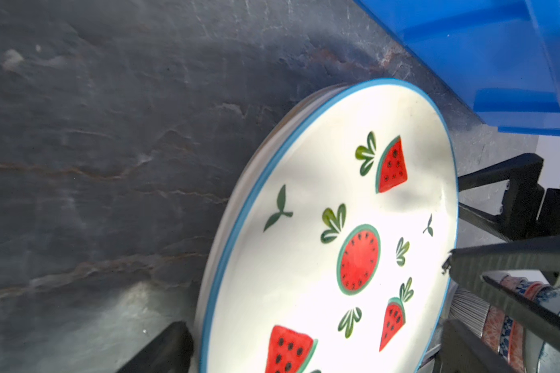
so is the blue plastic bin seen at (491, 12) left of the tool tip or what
No.
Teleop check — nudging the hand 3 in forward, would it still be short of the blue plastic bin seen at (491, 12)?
Yes.
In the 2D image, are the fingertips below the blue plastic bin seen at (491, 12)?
Yes.
